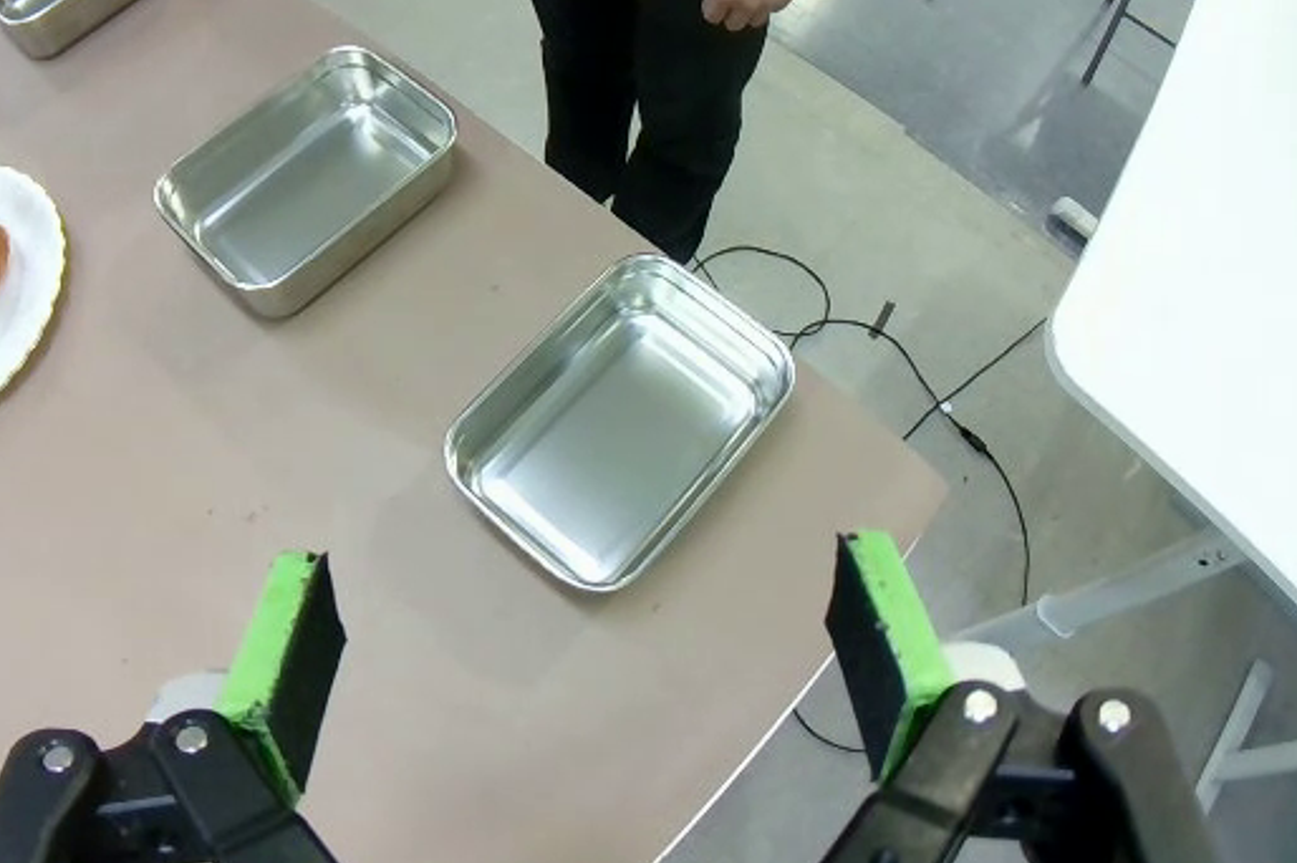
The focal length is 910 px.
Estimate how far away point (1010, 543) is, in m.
1.393
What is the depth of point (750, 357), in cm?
53.1
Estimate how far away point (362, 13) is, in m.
1.967
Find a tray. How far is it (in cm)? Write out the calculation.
Pixel: (594, 447)
Edges: (539, 335), (705, 501)
Apparent size = sqrt((705 - 539)**2 + (501 - 335)**2) = 235 px
Physical size ~ 13.2 cm
Distance = focal length * physical size / apparent size = 910 * 13.2 / 235 = 51.1 cm
